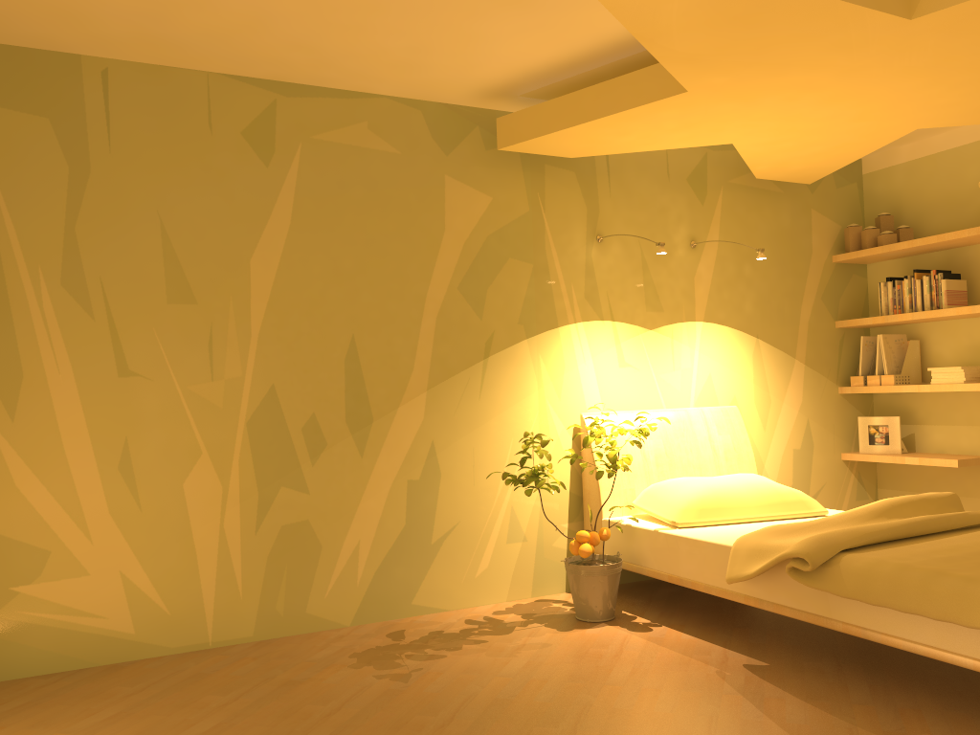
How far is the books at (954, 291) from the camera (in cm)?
461.2
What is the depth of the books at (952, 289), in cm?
464.6
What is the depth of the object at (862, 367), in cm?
512.3
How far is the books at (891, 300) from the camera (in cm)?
492.7
